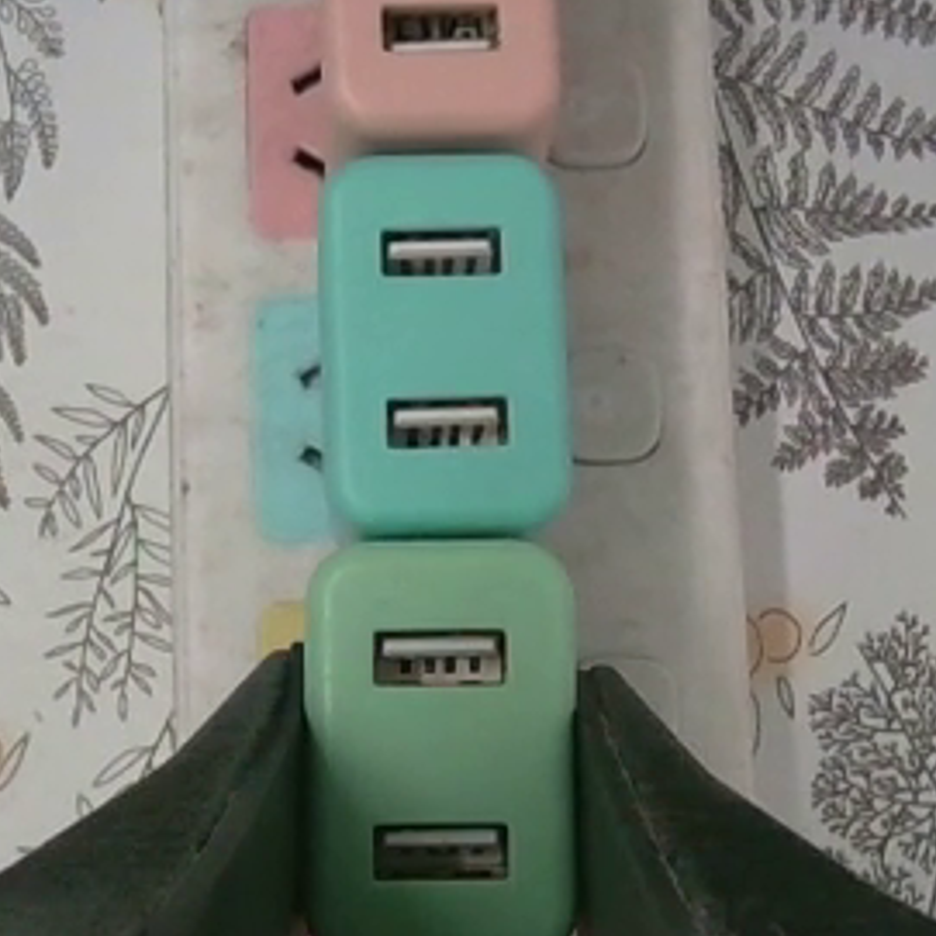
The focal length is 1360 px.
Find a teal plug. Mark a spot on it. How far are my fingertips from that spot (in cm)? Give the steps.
Where the fingertips would meet: at (447, 691), depth ≈ 14.9 cm
Teal plug: at (436, 243), depth ≈ 14.1 cm
Forward = object depth - fingertip depth = 14.1 - 14.9 = -0.8 cm
Right of the fingertips ≈ -0.1 cm
Down from the fingertips ≈ -4.7 cm
Total distance = sqrt(forward^2 + right^2 + down^2) = sqrt((-0.8)^2 + (-0.1)^2 + (-4.7)^2) = 4.8 cm
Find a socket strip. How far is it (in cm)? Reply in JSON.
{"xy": [644, 537], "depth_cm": 18.5}
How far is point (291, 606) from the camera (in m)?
0.18
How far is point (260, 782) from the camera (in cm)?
10.6
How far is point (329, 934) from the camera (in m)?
0.13
